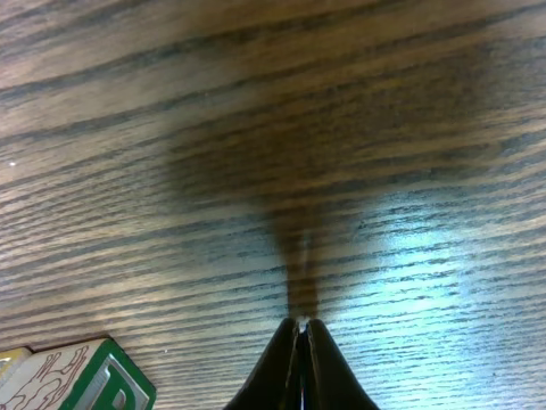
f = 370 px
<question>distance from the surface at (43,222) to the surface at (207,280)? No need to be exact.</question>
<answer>It's about 0.04 m.</answer>
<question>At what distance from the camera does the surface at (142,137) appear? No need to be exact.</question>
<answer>0.08 m from the camera.</answer>
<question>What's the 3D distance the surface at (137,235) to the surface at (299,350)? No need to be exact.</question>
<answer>0.05 m</answer>
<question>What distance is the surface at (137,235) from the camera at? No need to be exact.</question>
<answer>Around 0.09 m.</answer>
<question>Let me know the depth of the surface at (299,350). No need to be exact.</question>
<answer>Close to 0.08 m.</answer>
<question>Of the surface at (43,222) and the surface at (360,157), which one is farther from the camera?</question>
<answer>The surface at (43,222) is the more distant one.</answer>
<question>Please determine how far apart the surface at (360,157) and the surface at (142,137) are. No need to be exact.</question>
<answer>Estimated: 0.05 m.</answer>
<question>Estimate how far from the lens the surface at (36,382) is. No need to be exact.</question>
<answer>Roughly 0.11 m.</answer>
